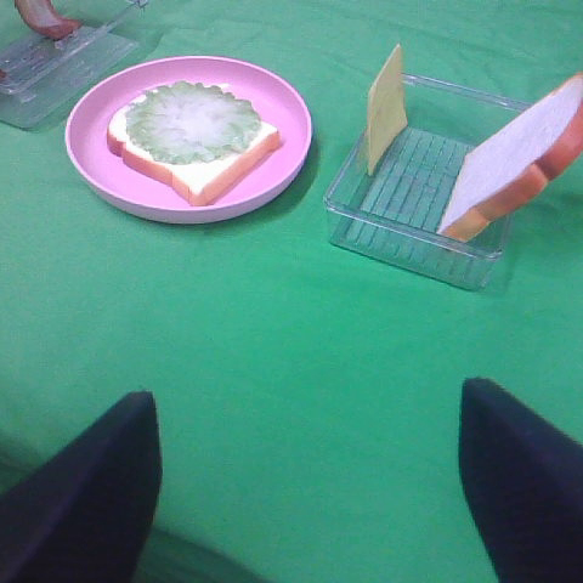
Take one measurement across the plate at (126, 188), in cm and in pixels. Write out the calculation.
Actual span ≈ 20.1 cm
Opposite edges: (66, 139), (310, 139)
Span in the image = 310 − 66 = 244 px
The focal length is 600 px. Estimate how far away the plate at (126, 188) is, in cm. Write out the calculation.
Depth = focal length × actual span / span in the image = 600 × 20.1 / 244 = 49.4 cm
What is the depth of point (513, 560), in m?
0.097
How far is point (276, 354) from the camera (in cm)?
40.9
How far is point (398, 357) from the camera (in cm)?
41.2
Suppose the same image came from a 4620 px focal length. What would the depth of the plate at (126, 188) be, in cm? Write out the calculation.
Depth = focal length × actual span / span in the image = 4620 × 20.1 / 244 = 380.6 cm
